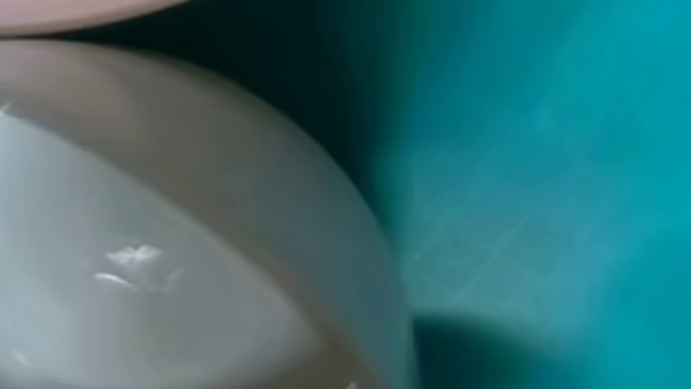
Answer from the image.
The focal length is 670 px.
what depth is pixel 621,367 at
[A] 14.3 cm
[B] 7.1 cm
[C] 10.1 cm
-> [A] 14.3 cm
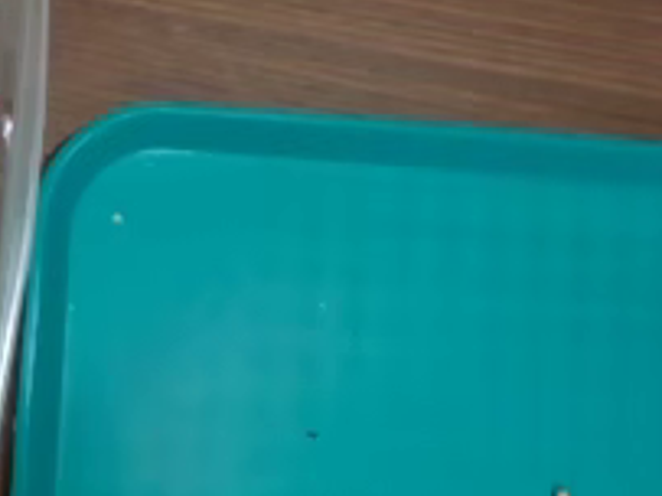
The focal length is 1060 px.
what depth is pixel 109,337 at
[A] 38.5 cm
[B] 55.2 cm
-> [A] 38.5 cm
